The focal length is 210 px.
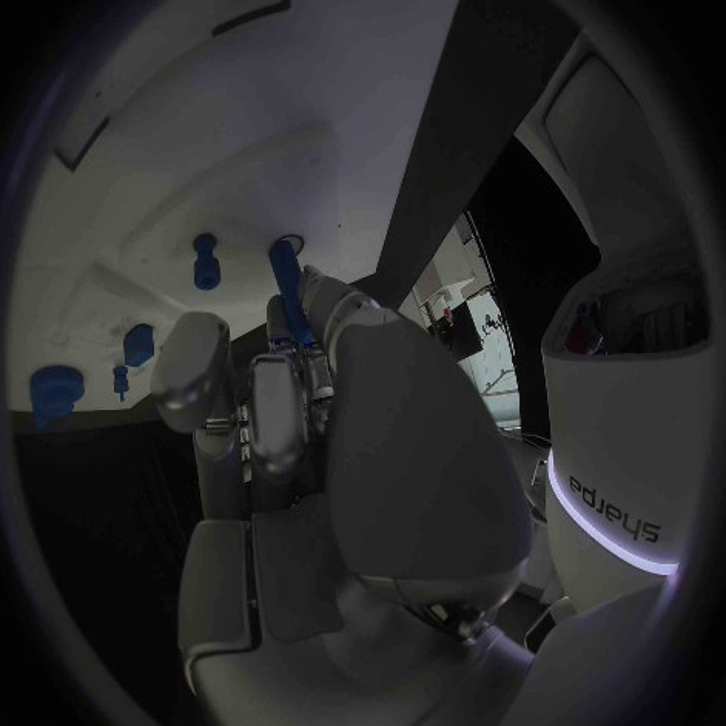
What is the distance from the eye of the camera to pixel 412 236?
191 millimetres

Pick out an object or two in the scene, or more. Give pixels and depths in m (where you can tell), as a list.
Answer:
- board [176, 151]
- thin blue peg [287, 287]: 0.125 m

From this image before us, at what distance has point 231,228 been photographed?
0.083 meters

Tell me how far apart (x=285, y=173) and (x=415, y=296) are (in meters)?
1.591

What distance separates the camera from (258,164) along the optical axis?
6.3 cm

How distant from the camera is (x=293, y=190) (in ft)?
0.277

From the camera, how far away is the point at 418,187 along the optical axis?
12.6 cm

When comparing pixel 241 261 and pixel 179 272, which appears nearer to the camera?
pixel 179 272

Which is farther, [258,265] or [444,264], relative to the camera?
[444,264]

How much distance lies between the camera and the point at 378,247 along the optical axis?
182 mm

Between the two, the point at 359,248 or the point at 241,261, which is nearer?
the point at 241,261

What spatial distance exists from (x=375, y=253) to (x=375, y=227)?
1.55 inches

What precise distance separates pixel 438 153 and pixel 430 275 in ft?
4.775

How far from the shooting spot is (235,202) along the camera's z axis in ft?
0.236

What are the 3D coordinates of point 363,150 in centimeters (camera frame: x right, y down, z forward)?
(0.1, -8.3, 8.2)

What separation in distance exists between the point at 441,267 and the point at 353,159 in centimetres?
150.6

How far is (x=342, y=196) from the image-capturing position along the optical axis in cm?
10.5

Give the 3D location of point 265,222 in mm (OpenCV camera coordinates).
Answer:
(-51, -59, 93)
